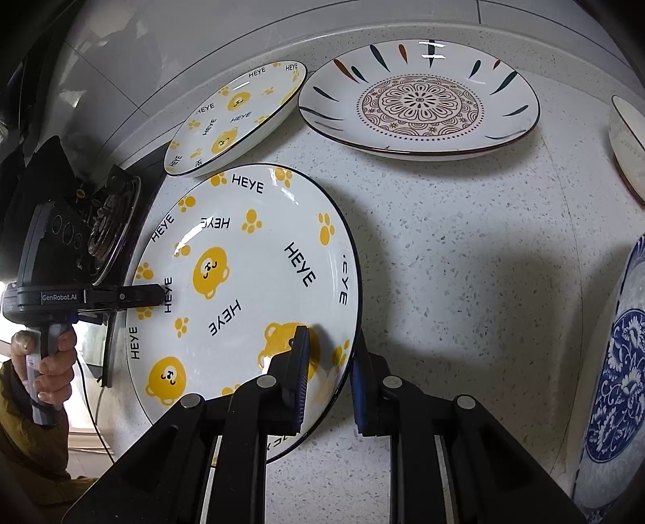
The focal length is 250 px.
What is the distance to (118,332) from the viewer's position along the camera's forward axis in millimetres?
236

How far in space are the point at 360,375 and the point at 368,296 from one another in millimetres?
65

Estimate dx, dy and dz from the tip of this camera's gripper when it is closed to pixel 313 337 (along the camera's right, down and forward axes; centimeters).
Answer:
(-0.7, 0.0, 0.4)

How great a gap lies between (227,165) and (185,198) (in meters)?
0.08

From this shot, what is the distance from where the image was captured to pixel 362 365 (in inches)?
3.56

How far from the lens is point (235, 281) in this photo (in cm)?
17.3

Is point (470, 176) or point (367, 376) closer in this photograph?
point (367, 376)

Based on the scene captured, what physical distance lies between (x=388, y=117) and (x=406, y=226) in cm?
11.0

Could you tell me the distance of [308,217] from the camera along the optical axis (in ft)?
0.50

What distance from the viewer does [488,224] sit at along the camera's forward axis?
0.13 meters

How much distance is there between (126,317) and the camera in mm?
165

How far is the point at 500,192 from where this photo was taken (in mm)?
131

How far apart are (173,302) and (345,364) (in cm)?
16.2

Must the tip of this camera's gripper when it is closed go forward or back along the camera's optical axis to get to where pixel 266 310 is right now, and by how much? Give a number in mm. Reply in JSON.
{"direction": "forward", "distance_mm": 28}

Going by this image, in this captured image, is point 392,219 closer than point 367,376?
No

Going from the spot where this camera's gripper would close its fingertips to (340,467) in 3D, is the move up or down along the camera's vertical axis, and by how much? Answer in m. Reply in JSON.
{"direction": "down", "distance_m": 0.084}

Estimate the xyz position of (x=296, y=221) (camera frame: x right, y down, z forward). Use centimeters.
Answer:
(-1.8, -3.3, 15.8)

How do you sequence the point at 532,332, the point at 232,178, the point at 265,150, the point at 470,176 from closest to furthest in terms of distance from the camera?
the point at 532,332
the point at 470,176
the point at 232,178
the point at 265,150

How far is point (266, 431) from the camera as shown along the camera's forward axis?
0.07 meters

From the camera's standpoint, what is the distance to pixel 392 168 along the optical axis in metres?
0.16

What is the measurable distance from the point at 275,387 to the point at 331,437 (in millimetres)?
81

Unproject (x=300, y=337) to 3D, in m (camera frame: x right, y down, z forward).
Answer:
(-0.011, 0.031, 0.112)

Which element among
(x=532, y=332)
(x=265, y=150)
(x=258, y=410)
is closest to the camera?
(x=258, y=410)

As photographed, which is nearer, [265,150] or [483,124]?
[483,124]

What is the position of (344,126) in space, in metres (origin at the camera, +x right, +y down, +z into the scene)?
(0.017, -0.120, 0.179)

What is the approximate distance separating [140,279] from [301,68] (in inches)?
11.21

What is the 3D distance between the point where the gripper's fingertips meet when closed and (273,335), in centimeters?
3.8
